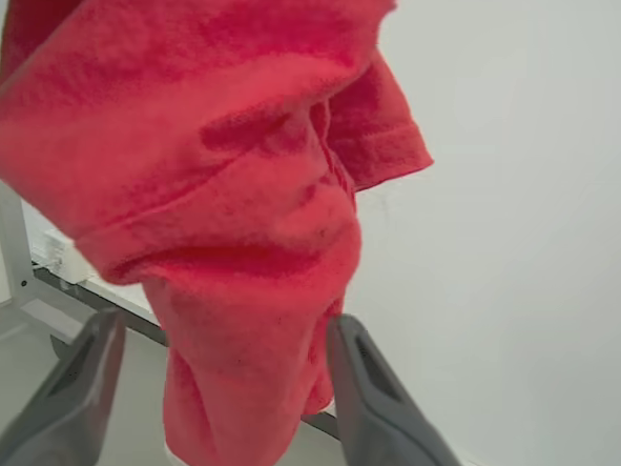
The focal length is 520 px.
1. Locate a red garment with one point.
column 192, row 85
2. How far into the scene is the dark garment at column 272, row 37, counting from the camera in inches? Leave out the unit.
Dark garment not found.
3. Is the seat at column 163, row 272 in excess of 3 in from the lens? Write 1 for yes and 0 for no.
Not visible.
4. Quick one: depth of the spot at column 367, row 287 in inches? Leave out the unit.
25.9
